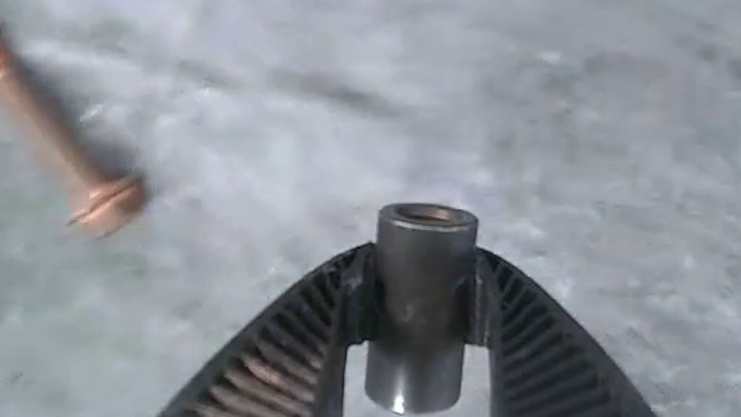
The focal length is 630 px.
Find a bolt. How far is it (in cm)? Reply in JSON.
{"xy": [58, 148], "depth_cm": 17.4}
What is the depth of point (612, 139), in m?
0.167
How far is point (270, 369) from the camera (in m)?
0.093
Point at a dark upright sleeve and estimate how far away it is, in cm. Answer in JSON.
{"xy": [417, 312], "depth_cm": 11.7}
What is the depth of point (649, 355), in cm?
18.8
